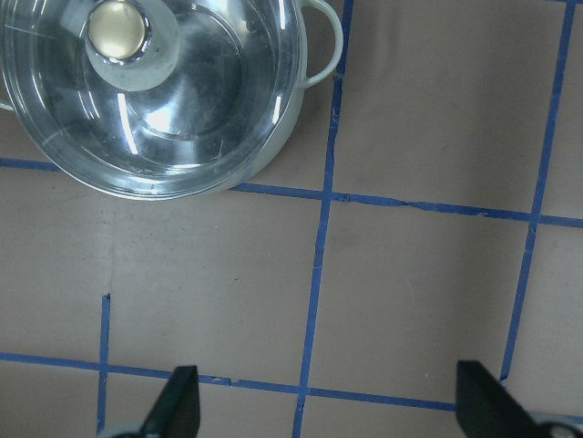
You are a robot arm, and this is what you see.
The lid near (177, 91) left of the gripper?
Yes
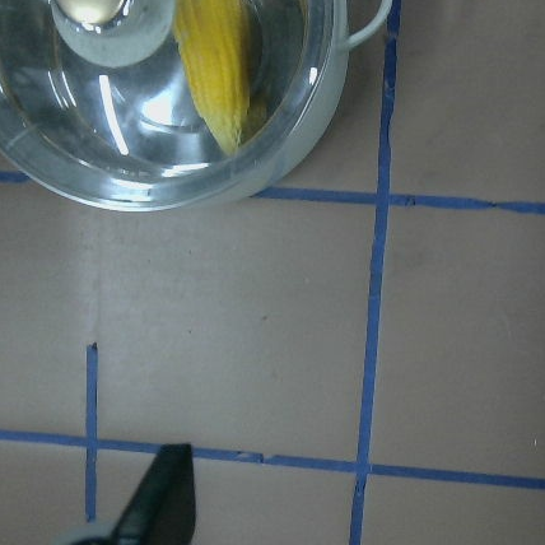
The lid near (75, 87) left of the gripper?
Yes
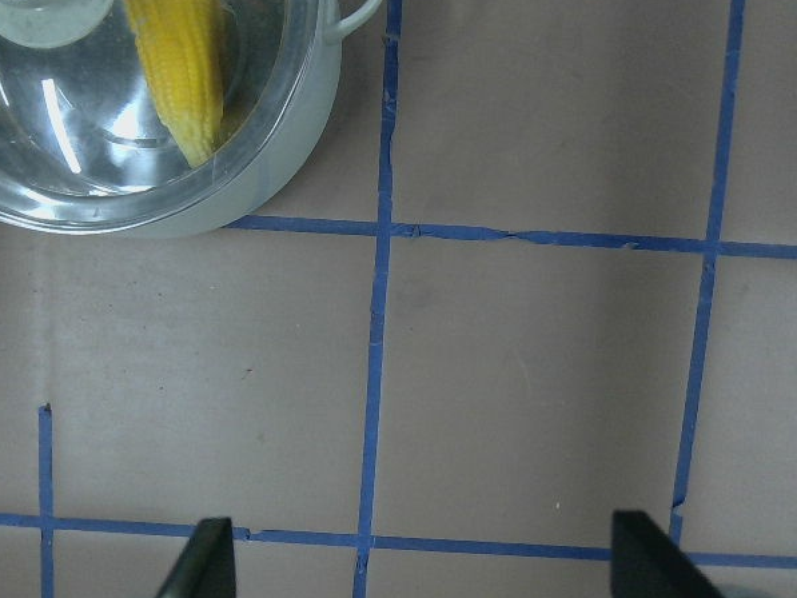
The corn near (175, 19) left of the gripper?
Yes
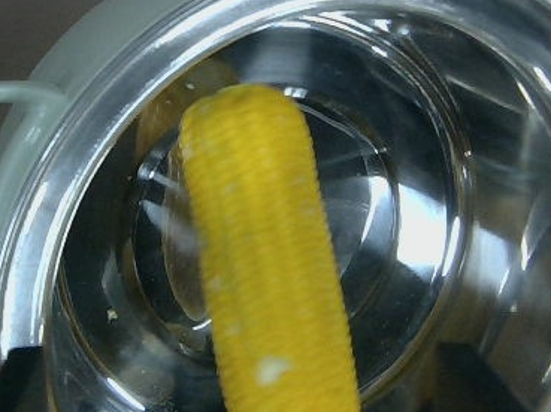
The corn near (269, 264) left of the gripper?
No
